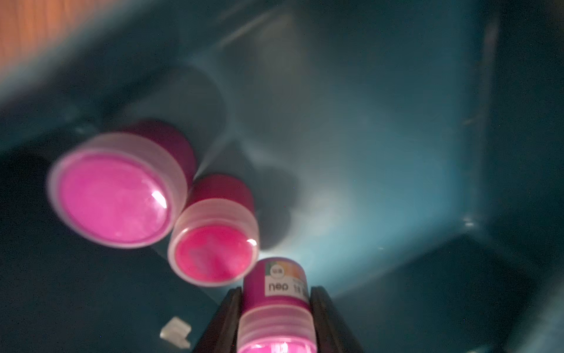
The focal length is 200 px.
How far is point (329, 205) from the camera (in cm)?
12.0
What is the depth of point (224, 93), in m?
0.084
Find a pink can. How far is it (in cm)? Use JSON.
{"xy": [277, 329], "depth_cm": 6.9}
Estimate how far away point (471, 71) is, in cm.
9.7
